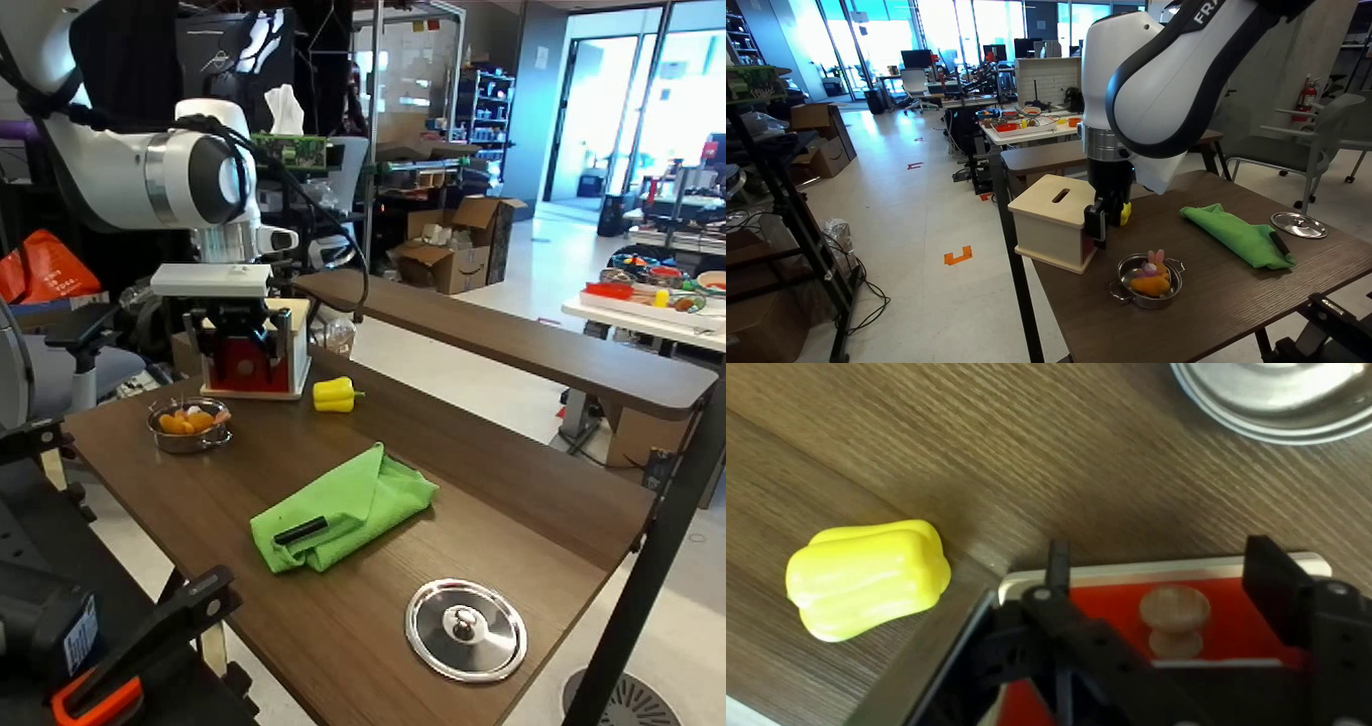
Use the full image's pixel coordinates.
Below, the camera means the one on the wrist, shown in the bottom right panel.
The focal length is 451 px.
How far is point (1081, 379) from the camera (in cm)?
19.2
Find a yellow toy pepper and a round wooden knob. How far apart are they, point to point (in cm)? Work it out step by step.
Yellow toy pepper: pixel (868, 578), depth ~ 18.6 cm
Round wooden knob: pixel (1175, 609), depth ~ 17.5 cm
Offset across the image ~ 12.5 cm
Depth offset = 18.6 - 17.5 = 1.1 cm
Distance = sqrt(offset across the image**2 + depth offset**2) = sqrt(12.5**2 + 1.1**2) = 12.5 cm
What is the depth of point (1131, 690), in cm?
7.8
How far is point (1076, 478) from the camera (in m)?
0.207
